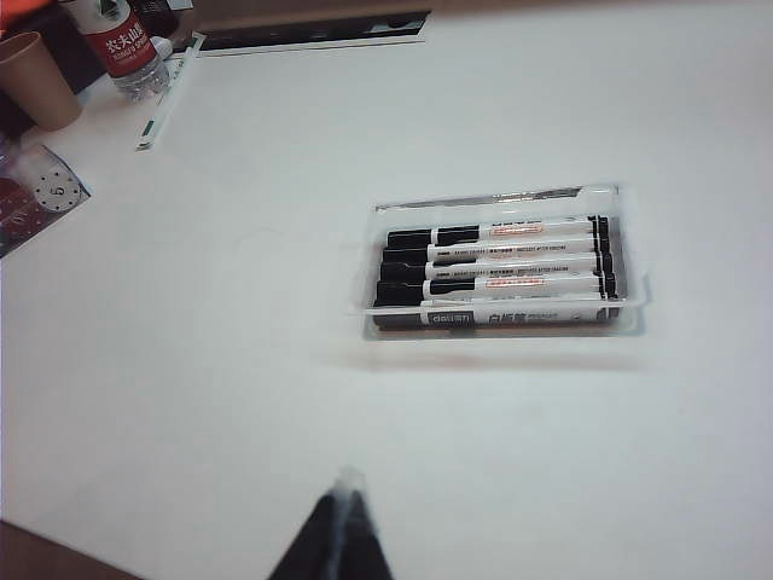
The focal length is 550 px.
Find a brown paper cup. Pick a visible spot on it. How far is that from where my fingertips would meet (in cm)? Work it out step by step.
Where the fingertips would meet: pixel (342, 502), depth ≈ 9.6 cm
Brown paper cup: pixel (33, 81), depth ≈ 62.8 cm
Forward = object depth - fingertip depth = 62.8 - 9.6 = 53.2 cm
Right of the fingertips ≈ -40.3 cm
Down from the fingertips ≈ -27.3 cm
Straight-line distance = √(forward² + right² + down²) = √(53.2² + (-40.3)² + (-27.3)²) = 72.1 cm
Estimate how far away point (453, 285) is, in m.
0.343
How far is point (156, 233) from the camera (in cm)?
48.2
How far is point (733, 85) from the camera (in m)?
0.426
